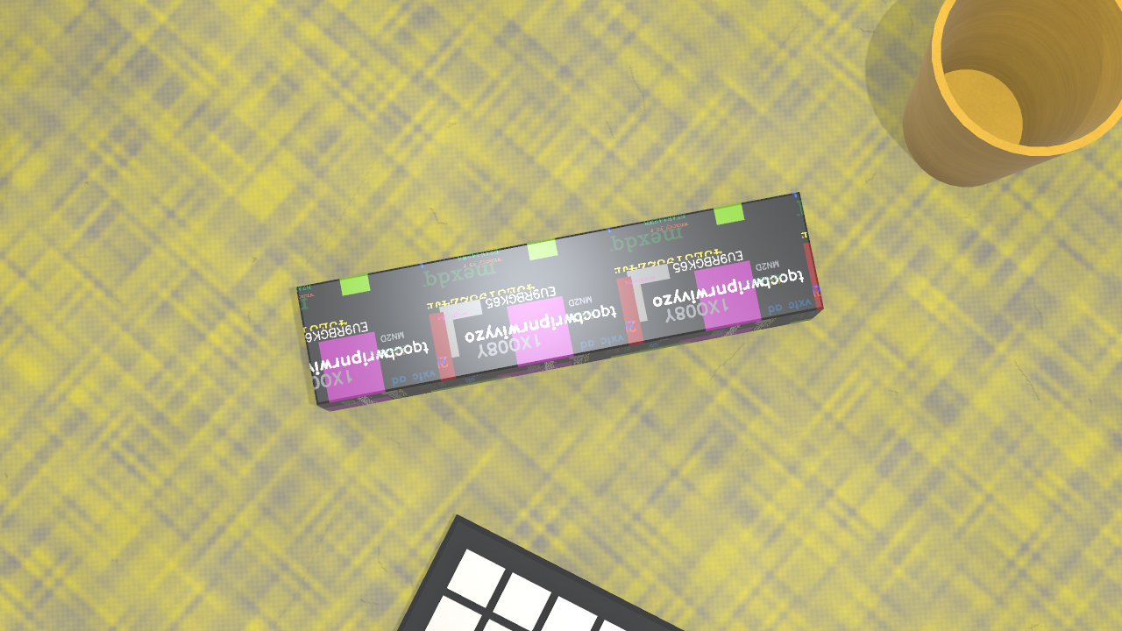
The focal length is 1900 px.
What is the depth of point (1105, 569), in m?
0.71
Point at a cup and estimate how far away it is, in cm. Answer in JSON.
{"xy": [1013, 86], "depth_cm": 72.7}
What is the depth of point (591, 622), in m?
0.70
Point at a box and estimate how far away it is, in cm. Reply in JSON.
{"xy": [559, 302], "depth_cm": 68.8}
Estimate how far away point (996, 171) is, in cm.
67.1
